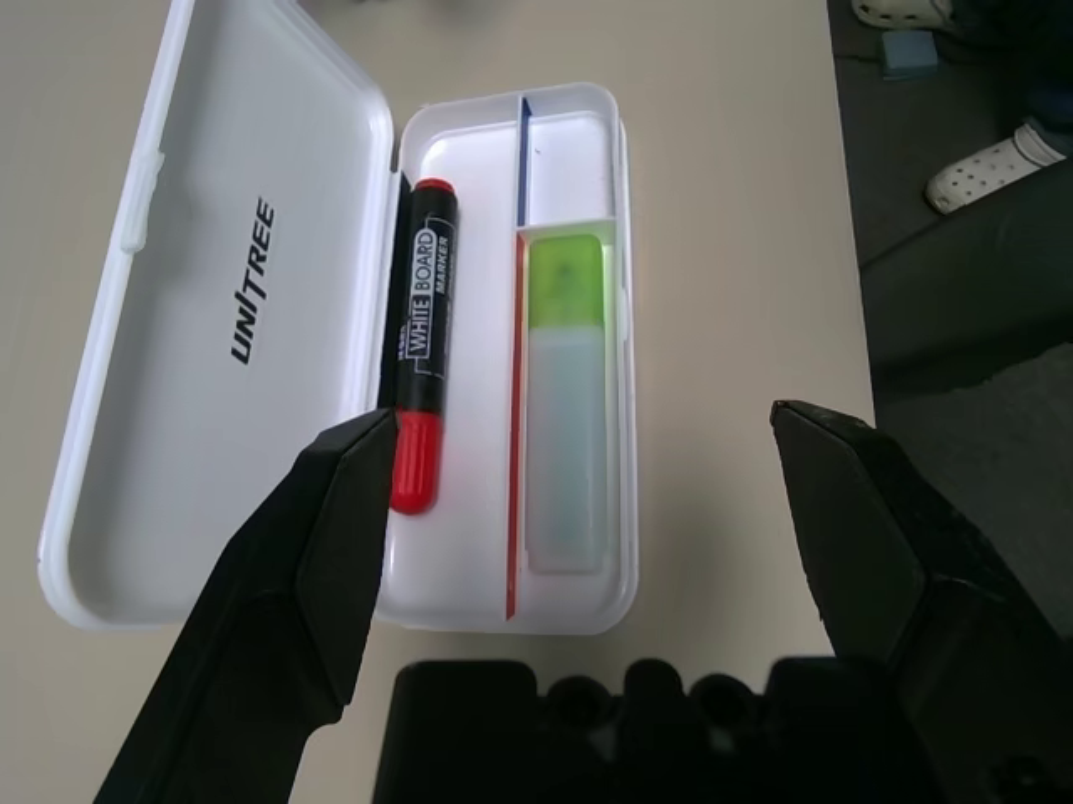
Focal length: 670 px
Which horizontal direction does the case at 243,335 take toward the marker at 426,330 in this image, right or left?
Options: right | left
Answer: right
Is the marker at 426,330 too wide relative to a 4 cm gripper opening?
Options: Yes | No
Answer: No
